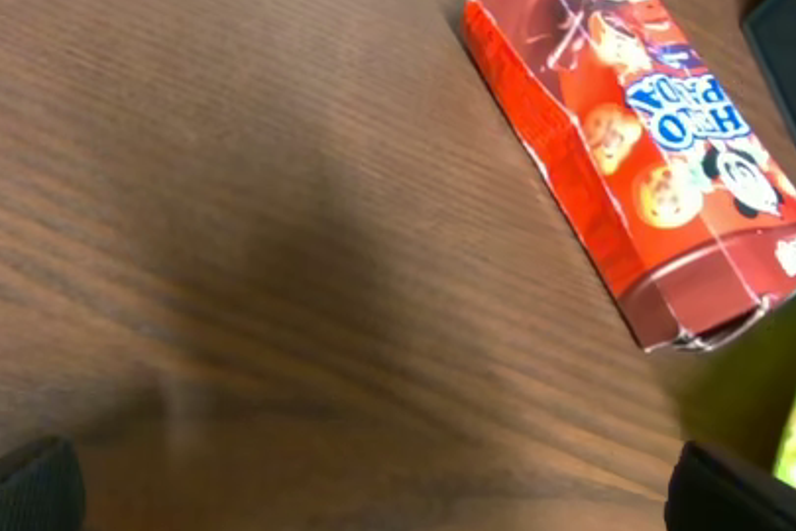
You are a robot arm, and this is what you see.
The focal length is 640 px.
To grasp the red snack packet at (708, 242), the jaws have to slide right.
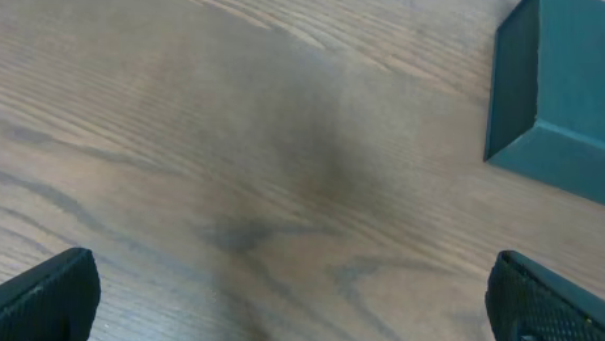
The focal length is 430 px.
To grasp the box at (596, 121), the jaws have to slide right.
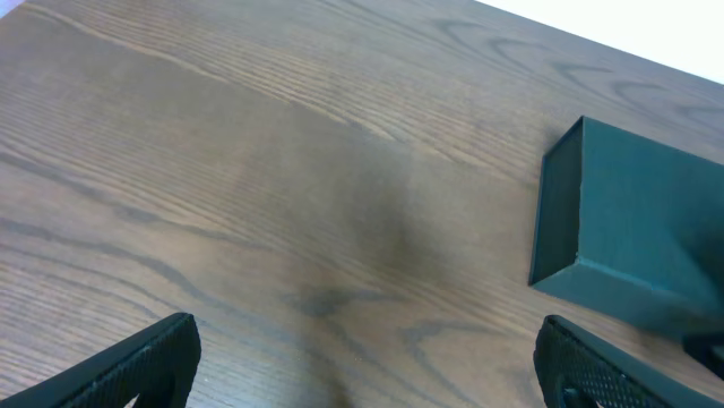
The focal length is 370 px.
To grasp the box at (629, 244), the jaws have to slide right.
